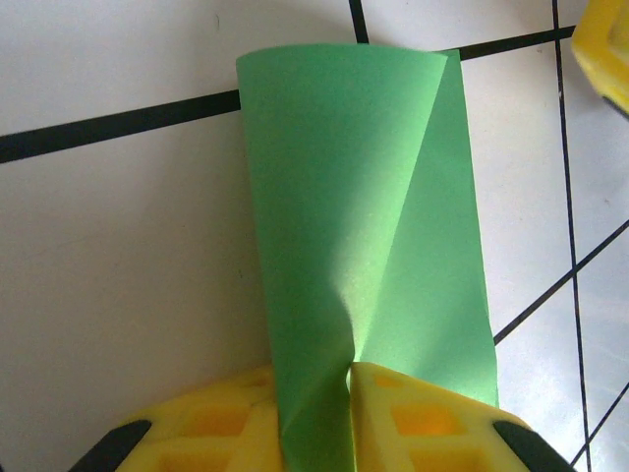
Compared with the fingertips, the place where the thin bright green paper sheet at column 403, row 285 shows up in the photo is higher.
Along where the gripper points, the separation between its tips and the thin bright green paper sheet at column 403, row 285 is 24 mm.
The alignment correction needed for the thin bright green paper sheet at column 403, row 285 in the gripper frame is 24 mm to the right and 11 mm up.
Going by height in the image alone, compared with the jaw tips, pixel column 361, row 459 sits lower.
